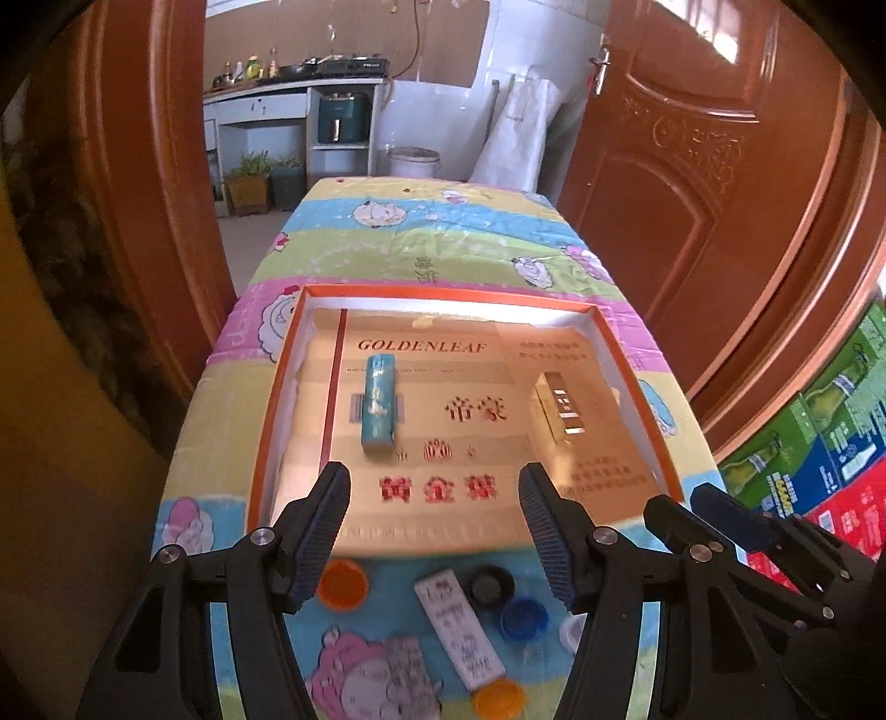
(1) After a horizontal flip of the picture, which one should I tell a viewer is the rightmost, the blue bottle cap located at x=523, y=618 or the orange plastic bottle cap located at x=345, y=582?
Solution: the orange plastic bottle cap
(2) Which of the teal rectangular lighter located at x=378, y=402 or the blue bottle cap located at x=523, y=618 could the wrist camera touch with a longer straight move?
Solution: the teal rectangular lighter
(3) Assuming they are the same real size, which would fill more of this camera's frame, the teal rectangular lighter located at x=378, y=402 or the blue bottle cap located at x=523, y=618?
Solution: the blue bottle cap
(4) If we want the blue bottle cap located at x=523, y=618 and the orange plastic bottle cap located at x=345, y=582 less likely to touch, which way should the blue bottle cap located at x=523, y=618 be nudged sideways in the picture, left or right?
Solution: right
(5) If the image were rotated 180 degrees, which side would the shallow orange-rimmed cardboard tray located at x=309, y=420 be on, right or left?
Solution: right
